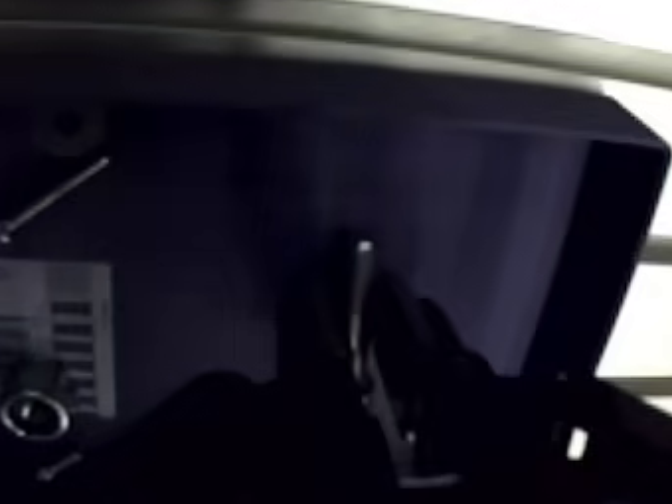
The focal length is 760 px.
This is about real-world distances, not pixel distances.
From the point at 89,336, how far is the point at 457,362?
0.093 metres

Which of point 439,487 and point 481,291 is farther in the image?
point 481,291

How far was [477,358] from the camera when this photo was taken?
0.142 m

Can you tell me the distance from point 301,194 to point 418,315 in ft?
0.123

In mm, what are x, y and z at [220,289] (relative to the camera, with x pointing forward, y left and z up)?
(180, 27, -9)

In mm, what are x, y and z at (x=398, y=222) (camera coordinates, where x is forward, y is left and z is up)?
(177, -15, 7)

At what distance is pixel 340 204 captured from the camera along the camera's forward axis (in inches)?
6.80

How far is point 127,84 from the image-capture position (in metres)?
0.135

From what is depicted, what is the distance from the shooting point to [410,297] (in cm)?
17.0

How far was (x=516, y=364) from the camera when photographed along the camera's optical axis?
0.204 m

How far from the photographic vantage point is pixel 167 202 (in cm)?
16.6

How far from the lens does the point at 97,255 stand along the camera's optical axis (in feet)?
0.558

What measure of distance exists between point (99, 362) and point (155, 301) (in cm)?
2.5

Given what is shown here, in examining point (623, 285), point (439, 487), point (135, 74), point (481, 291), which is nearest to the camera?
point (439, 487)

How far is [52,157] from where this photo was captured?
6.15 inches

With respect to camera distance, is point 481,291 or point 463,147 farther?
point 481,291

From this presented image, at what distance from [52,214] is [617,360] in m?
0.165

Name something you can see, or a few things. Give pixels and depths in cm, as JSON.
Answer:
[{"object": "black tray", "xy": [178, 70], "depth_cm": 14.4}]
